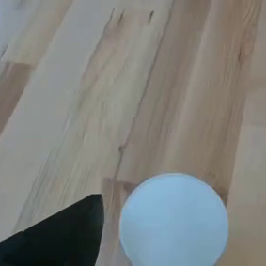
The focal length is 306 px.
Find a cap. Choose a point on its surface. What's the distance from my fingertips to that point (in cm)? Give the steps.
Where the fingertips would meet: pixel (198, 207), depth ~ 11.0 cm
Cap: pixel (174, 228), depth ~ 12.6 cm
Ahead = object depth - fingertip depth = 12.6 - 11.0 = 1.6 cm
Right of the fingertips ~ -0.8 cm
Down from the fingertips ~ 1.2 cm
Straight-line distance = sqrt(ahead**2 + right**2 + down**2) = sqrt(1.6**2 + (-0.8)**2 + 1.2**2) = 2.2 cm
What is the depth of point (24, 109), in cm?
24.4
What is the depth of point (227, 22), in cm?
26.4
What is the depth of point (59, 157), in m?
0.223
